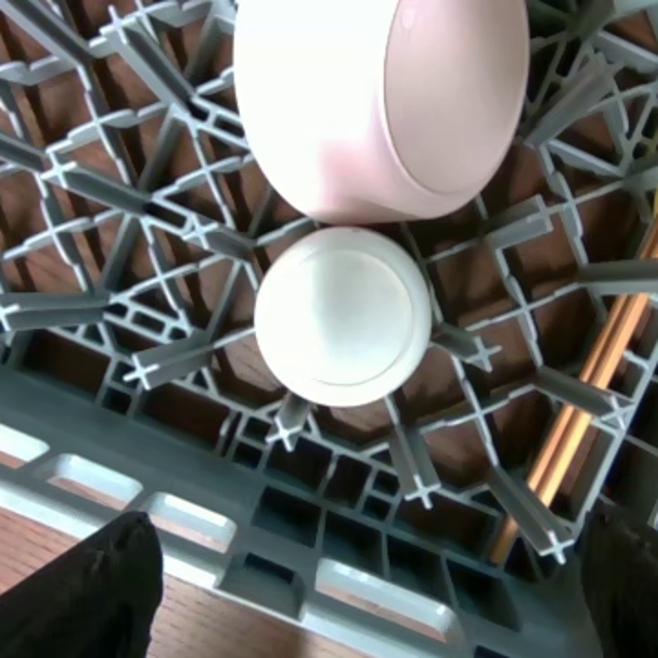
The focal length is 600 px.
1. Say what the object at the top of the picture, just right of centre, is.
It is a pale pink and white rounded cup lying on its side.
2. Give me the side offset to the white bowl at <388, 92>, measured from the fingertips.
Something like 0.8 cm right.
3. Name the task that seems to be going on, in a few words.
Handling dishes in a dish rack
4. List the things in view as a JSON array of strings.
["grey plastic dish rack", "pale pink and white cup", "round white dish", "pair of thin wooden sticks", "black gripper fingers", "wooden surface"]
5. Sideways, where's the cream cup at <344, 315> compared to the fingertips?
Looks like 0.6 cm left.
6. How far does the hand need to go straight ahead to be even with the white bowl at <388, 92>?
Around 12.3 cm to go.
